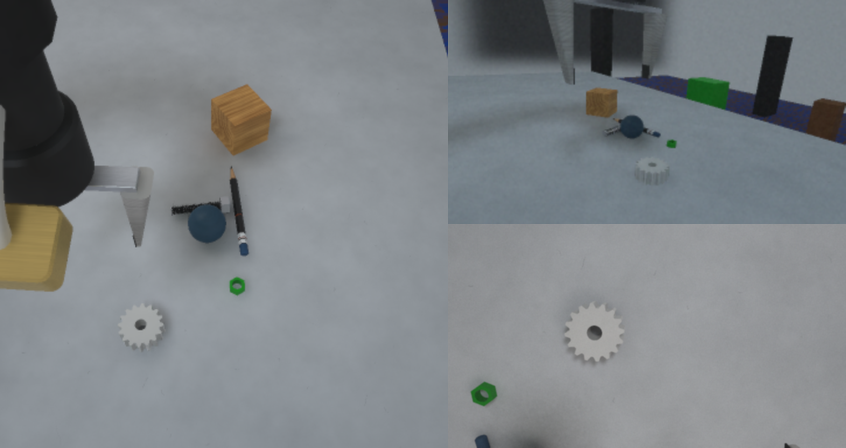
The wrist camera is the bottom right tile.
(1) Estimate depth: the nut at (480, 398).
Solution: Depth: 24 cm.
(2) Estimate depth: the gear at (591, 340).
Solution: Depth: 22 cm.
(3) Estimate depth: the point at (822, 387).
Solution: Depth: 25 cm.
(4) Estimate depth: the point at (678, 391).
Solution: Depth: 25 cm.
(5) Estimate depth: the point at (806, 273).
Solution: Depth: 23 cm.
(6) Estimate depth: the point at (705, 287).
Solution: Depth: 23 cm.
